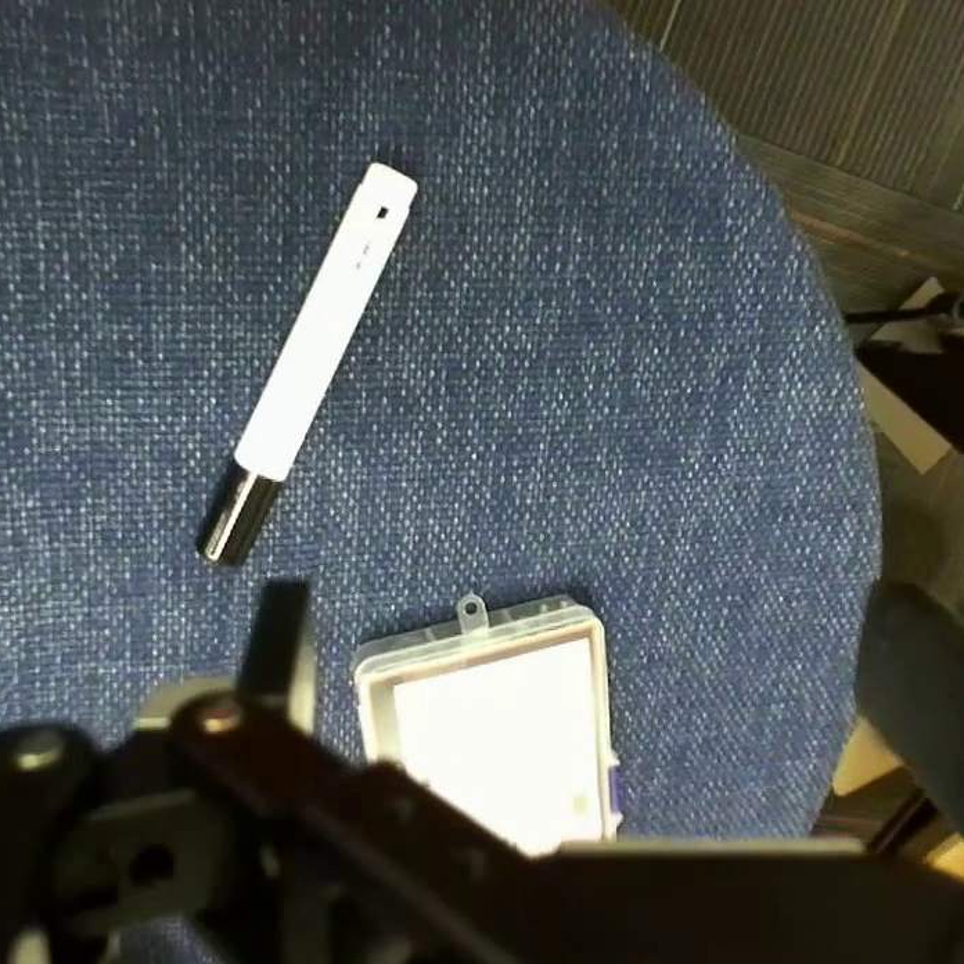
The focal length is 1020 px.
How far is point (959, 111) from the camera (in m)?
1.26
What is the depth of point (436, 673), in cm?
37.3
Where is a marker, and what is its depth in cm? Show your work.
Pixel: (344, 286)
Edge pixels: (214, 562), (396, 171)
Span in pixels = sqrt((396 - 214)^2 + (562 - 171)^2) = 431 px
Actual span: about 14.2 cm
Depth = focal length * actual span / span in pixels = 1020 * 14.2 / 431 = 33.6 cm
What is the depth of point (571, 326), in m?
0.36
